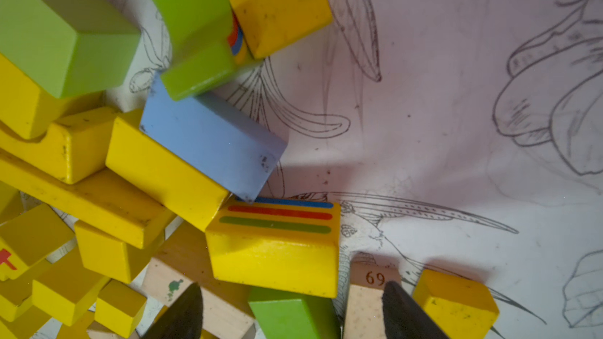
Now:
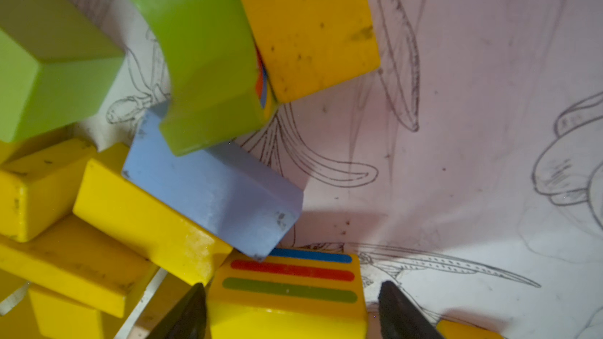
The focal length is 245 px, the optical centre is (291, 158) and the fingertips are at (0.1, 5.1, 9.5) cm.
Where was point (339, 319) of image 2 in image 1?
[313, 245]
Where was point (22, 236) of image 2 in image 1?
[69, 178]
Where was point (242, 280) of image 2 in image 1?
[235, 218]
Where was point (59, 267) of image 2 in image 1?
[95, 204]
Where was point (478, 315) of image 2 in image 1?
[460, 265]
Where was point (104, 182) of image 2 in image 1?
[127, 137]
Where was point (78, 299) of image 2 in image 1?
[109, 232]
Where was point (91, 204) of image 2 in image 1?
[118, 156]
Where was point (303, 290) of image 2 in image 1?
[285, 225]
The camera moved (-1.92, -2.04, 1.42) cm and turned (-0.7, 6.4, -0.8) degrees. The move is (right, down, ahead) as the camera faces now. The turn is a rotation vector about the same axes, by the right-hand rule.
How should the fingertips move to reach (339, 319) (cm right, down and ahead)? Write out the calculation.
Match in image 1: (313, 245)
Lens distortion: small
Corrected for the turn = (313, 245) rotated by (0.7, -6.4, 0.8) degrees = (284, 241)
Shift in y = 241 − 319 = -78 px
Pixels from centre = 241 − 158 = 83 px
Depth = (focal length × move down − pixels from centre × move ahead) ÷ shift = (245 × (-2.04) − 83 × 1.42) ÷ (-78) = (-499.8 − 117.86) ÷ (-78) = -617.66 ÷ (-78) = 7.9 cm
Right of the camera ≈ 1.5 cm
Down from the camera ≈ 4.9 cm
From the fingertips = (right, down, depth) − fingertips = (1.5, 4.9, 7.9) − (0.1, 5.1, 9.5) = (1.4, -0.2, -1.6) cm
Would the fingertips close on that exact spot? yes
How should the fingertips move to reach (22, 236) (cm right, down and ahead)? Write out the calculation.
Match in image 1: (69, 178)
Lens distortion: small
Corrected for the turn = (69, 178) rotated by (0.7, -6.4, 0.8) degrees = (13, 174)
Shift in y = 174 − 236 = -62 px
Pixels from centre = 174 − 158 = 16 px
Depth = (focal length × move down − pixels from centre × move ahead) ÷ shift = (245 × (-2.04) − 16 × 1.42) ÷ (-62) = (-499.8 − 22.72) ÷ (-62) = -522.52 ÷ (-62) = 8.4 cm
Right of the camera ≈ -9.3 cm
Down from the camera ≈ 2.5 cm
From the fingertips = (right, down, depth) − fingertips = (-9.3, 2.5, 8.4) − (0.1, 5.1, 9.5) = (-9.4, -2.6, -1.1) cm
Would the fingertips close on that exact spot? no
